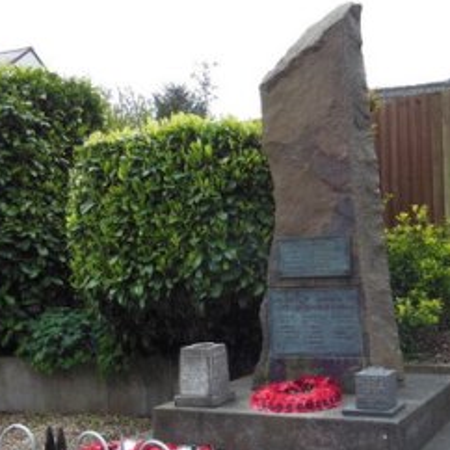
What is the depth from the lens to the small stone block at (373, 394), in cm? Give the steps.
Edges: (376, 366), (376, 415)
Real size parallel to the image plane: about 27.0 cm
Size in pixels = 415 - 366 = 49 px
Focal length: about 770 px
Distance from the camera = focal length * real size / size in pixels = 770 * 27.0 / 49 = 424.3 cm
